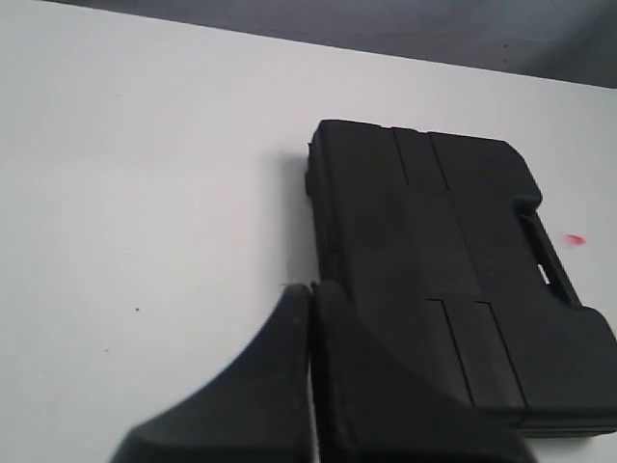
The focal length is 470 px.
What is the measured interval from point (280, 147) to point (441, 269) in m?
0.21

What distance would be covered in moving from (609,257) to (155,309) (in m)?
0.45

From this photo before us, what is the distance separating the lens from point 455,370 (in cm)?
31.9

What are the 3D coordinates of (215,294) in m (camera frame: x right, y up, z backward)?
(-0.072, -0.066, -0.374)

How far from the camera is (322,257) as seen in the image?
0.40 metres

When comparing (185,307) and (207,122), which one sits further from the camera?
(207,122)

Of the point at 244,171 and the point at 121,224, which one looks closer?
the point at 121,224

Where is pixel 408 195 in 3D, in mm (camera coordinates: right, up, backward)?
(88, 13, -413)

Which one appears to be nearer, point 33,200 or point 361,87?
point 33,200

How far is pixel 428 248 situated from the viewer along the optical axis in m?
0.38

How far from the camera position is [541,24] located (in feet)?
3.23

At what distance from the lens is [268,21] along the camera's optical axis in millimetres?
855

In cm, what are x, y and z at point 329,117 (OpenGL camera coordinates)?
(2.6, 10.6, -54.3)

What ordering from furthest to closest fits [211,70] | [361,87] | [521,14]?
[521,14] > [361,87] > [211,70]

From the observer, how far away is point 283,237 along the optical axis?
16.67 inches

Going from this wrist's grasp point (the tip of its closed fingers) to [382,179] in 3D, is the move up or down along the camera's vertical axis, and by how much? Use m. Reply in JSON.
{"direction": "up", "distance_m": 0.059}

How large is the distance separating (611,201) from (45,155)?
60.3cm

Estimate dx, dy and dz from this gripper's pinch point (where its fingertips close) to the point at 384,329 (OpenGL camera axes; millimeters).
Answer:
(51, -50, -206)

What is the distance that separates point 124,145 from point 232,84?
5.93 inches

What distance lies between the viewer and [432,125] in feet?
1.89

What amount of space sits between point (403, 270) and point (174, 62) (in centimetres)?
35.6

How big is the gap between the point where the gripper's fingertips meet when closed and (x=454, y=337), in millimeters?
245

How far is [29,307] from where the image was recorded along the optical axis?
0.34 m

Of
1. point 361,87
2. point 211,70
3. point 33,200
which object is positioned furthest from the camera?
point 361,87

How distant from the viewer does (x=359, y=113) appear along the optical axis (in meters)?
0.56

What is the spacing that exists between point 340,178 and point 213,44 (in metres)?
0.28

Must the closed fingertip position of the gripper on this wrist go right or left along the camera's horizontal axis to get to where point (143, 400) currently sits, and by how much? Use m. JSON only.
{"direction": "left", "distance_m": 0.110}
